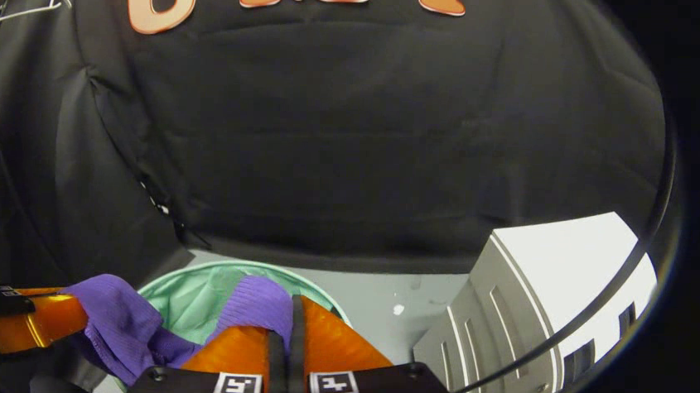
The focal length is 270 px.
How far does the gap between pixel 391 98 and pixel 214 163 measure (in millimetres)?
637

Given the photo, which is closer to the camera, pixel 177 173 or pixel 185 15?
pixel 185 15

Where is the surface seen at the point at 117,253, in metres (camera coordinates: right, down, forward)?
(-0.864, 0.267, 0.700)

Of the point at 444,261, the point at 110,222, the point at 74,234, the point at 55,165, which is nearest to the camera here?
the point at 55,165

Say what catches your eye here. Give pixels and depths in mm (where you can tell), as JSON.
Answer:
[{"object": "purple garment", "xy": [118, 328]}, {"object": "laundry hamper", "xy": [192, 299], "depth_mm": 417}, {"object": "white cabinet", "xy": [545, 308]}]

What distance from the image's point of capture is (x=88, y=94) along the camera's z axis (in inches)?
21.54

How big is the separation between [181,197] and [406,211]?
0.882 m

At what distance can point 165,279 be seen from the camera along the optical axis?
365 millimetres

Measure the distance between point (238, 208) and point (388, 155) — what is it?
0.593 m

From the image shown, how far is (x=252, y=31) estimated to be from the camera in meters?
0.577

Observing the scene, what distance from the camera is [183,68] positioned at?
0.623m

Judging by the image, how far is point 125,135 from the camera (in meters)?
0.732

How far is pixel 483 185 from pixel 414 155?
316mm

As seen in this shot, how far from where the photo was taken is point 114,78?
591 millimetres

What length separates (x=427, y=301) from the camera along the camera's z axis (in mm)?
958

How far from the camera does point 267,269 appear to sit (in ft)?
1.485

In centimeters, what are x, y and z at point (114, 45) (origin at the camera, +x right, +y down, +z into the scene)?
(-79.5, -64.2, 51.3)

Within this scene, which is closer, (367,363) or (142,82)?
(367,363)
